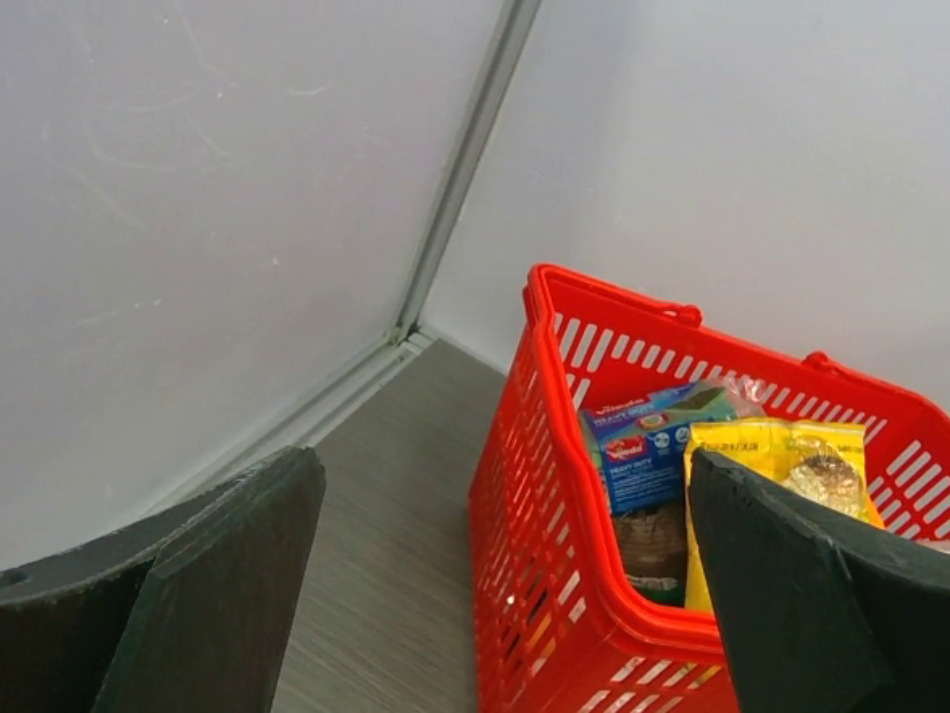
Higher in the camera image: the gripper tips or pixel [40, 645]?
The gripper tips
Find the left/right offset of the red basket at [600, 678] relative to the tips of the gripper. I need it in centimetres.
Right: 4.3 centimeters
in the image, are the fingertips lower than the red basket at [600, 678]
No
